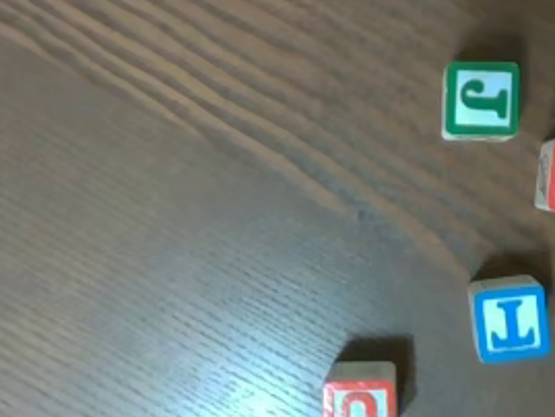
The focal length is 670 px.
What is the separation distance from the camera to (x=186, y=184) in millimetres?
323

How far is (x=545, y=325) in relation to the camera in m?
0.263

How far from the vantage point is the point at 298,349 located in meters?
0.316

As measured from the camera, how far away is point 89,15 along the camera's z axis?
0.330 m

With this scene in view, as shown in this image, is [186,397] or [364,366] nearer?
[364,366]

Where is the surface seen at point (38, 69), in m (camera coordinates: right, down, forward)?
(-0.105, -0.063, 0.335)

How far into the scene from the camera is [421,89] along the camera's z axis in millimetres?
299

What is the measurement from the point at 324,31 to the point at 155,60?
0.078 meters

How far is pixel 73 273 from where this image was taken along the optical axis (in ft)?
1.102

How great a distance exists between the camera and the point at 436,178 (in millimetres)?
300

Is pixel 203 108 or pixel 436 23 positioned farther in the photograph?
pixel 203 108

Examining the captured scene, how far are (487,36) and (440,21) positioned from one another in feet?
0.074

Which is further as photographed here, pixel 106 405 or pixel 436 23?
pixel 106 405

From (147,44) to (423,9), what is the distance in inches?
4.96

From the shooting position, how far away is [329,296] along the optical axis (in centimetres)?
31.2

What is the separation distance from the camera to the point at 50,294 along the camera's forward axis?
1.111 ft

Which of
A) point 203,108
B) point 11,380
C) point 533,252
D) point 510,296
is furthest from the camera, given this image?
point 11,380

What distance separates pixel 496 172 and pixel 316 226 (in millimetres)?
86

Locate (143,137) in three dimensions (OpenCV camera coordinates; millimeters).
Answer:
(-59, -32, 327)

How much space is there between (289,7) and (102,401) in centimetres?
20.2

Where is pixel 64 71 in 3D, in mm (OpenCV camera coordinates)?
(-93, -62, 333)

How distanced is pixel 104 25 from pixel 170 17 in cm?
3.0

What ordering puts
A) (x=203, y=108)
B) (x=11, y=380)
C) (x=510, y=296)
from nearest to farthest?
(x=510, y=296) → (x=203, y=108) → (x=11, y=380)
